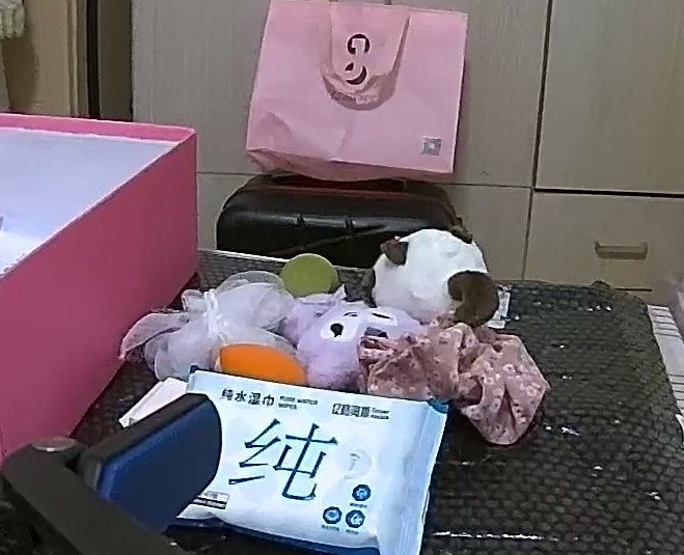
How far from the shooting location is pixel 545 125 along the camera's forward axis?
4.115 ft

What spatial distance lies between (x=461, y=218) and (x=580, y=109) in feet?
0.916

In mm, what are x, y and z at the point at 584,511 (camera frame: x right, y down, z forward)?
(113, 114, 346)

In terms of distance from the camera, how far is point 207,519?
1.076 feet

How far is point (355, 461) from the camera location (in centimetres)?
32.9

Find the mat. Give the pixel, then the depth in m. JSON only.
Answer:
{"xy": [604, 503], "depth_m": 0.350}

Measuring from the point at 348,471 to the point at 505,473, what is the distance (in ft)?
0.311

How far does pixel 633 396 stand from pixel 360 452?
19.8 centimetres

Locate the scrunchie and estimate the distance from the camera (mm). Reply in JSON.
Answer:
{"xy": [474, 373], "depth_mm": 378}

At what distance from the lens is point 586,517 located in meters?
0.342

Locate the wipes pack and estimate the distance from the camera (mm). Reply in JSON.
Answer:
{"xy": [324, 467], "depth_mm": 329}

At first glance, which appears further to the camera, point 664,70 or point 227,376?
point 664,70

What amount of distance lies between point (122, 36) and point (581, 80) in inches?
34.96

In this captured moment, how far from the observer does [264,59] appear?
1149mm

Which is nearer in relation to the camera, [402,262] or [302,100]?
[402,262]

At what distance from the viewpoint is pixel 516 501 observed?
0.354 metres

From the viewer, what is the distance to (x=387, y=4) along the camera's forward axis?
3.904 feet

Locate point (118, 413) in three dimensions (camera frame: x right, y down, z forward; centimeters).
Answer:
(-12.6, 7.6, 41.7)

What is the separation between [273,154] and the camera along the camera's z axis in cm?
114.7

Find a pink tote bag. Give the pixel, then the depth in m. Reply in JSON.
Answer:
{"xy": [360, 93], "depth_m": 1.131}
